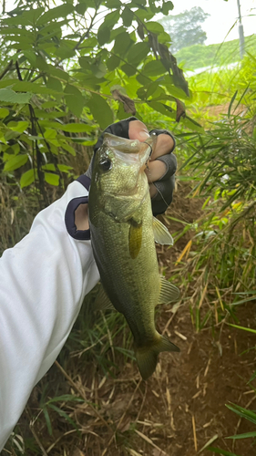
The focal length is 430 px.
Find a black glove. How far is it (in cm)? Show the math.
Pixel: (167, 160)
Opposite edges: (111, 125), (171, 201)
Size in pixels = sqrt((171 - 111)^2 + (201 - 125)^2) = 97 px
Real size ≈ 9.5 cm
Distance from the camera = focal length * real size / size in pixels = 430 * 9.5 / 97 = 42.1 cm
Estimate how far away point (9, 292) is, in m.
0.384
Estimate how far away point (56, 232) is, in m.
0.437
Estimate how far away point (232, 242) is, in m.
0.573
